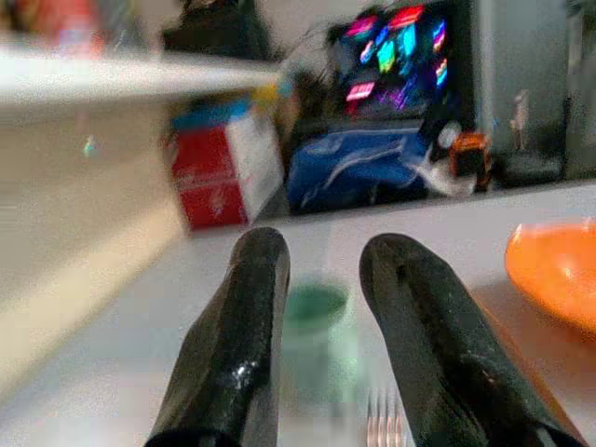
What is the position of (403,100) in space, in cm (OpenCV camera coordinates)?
(32.4, -37.3, 116.5)

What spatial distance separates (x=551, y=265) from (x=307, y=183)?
53.1cm

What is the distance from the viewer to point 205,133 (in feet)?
2.53

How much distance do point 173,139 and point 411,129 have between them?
496 mm

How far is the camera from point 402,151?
750 millimetres

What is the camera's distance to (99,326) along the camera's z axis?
50.3cm

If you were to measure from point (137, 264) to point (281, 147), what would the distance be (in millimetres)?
567

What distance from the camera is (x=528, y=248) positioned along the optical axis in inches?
14.29

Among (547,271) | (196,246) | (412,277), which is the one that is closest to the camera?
(412,277)

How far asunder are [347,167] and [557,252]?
17.54 inches

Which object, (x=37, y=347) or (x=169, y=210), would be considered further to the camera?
(x=169, y=210)

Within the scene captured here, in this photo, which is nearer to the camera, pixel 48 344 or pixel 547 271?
pixel 547 271

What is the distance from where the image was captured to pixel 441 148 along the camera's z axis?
90.8 centimetres

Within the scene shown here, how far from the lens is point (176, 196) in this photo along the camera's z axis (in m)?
0.82

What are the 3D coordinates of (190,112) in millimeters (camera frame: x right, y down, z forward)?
(-248, -246, 854)

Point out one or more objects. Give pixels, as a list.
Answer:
- mug (314,321)

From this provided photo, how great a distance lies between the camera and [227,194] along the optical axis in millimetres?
799

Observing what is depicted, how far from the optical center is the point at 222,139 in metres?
0.77
